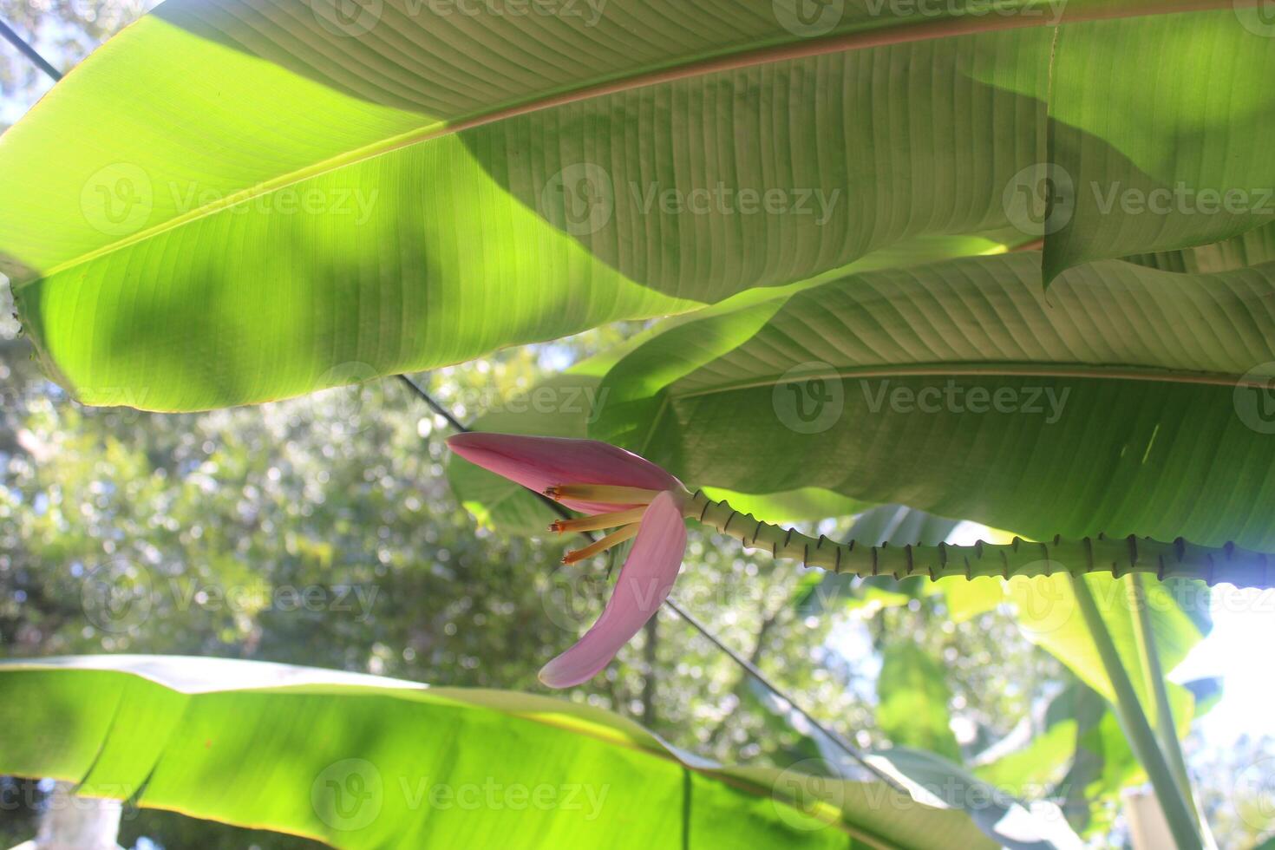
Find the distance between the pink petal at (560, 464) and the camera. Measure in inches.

26.2

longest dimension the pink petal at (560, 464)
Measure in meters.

0.130

